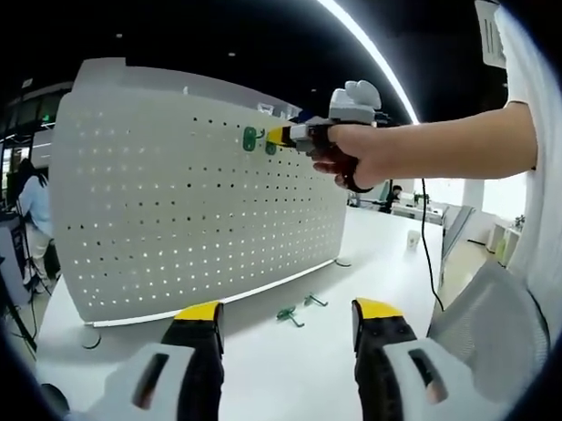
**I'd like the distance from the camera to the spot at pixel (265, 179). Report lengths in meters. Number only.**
0.365

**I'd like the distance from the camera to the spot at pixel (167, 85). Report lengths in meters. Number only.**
1.927

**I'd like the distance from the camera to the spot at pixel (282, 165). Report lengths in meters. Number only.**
0.387

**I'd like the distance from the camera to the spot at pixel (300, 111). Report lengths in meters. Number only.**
3.585

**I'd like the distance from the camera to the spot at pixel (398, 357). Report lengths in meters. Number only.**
0.046

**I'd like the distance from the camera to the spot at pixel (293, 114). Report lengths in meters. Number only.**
2.957

